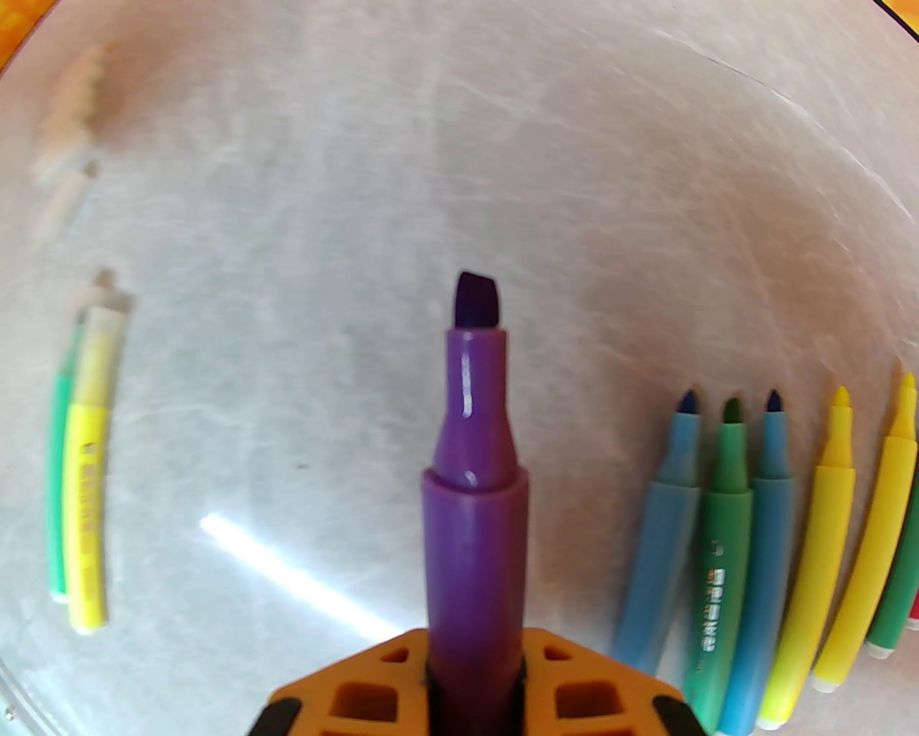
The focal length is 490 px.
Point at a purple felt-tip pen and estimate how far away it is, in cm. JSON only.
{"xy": [474, 486], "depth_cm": 5.8}
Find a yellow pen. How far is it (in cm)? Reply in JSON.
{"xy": [834, 476], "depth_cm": 11.3}
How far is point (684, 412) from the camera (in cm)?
12.2
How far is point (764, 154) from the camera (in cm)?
13.0
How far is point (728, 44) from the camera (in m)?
0.133
